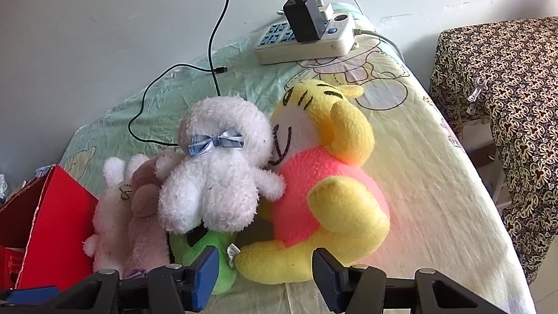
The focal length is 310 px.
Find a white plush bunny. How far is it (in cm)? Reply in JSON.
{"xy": [214, 184], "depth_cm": 20.0}
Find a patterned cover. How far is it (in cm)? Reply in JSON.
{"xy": [516, 58], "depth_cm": 42.9}
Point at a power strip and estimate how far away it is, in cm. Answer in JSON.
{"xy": [277, 46], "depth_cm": 45.3}
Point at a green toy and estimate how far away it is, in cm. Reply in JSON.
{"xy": [186, 247], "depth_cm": 23.7}
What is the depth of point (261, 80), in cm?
46.4
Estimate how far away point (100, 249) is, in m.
0.30
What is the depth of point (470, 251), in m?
0.20
